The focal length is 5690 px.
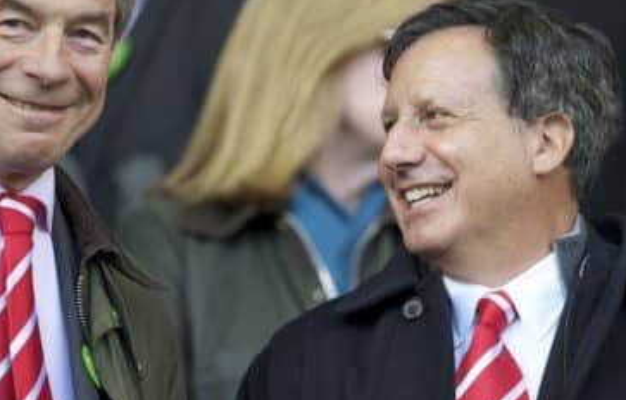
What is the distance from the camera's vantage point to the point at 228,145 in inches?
477

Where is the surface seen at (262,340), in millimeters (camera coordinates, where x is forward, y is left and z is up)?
(11822, 104, -292)

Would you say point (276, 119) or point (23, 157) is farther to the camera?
point (276, 119)

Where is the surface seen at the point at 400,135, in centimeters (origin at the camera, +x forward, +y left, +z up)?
(1020, -16, 12)

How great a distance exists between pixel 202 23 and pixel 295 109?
1.16 metres

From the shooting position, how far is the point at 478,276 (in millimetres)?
10152

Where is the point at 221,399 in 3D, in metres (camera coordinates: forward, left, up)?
(11.64, 0.19, -0.41)

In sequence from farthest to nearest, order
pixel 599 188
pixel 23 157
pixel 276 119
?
pixel 599 188 → pixel 276 119 → pixel 23 157

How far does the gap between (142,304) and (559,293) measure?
759 millimetres

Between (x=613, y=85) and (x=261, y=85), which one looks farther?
(x=261, y=85)

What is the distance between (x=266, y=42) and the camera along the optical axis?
12255mm

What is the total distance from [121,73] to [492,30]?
3007 millimetres

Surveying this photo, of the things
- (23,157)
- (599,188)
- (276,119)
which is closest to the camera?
(23,157)

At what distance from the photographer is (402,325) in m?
10.2

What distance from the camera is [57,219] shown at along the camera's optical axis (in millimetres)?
9950

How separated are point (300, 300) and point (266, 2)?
0.75 meters

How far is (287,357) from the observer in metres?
10.3

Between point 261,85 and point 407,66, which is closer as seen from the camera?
point 407,66

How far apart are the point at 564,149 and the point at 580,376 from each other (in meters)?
0.63

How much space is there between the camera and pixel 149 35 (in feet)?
43.3

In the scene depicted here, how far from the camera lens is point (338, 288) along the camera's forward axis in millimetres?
12096

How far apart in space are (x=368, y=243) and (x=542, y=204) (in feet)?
6.40

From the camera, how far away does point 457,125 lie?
10.1 meters
